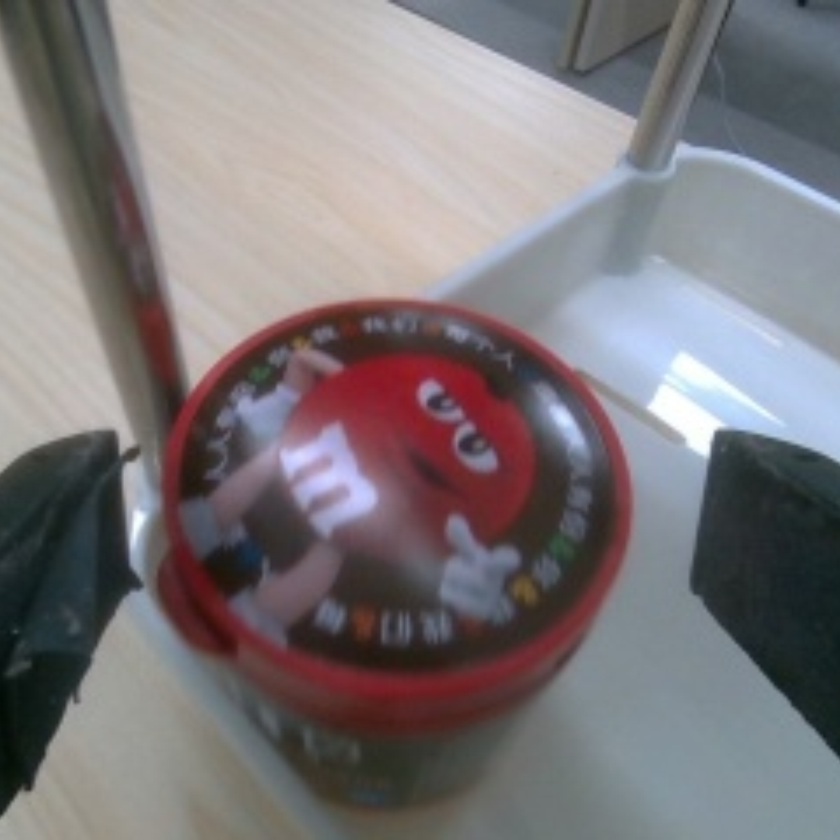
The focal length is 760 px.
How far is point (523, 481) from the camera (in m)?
0.104
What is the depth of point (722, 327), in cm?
23.7
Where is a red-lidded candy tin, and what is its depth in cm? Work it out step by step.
Pixel: (397, 488)
Edge pixels: (242, 699), (530, 337)
Size in the image = √((530 - 242)² + (699 - 337)²) = 463 px
Actual size ≈ 6.4 cm
Depth = focal length · actual size / size in the image = 760 · 6.4 / 463 = 10.5 cm
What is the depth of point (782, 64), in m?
1.767
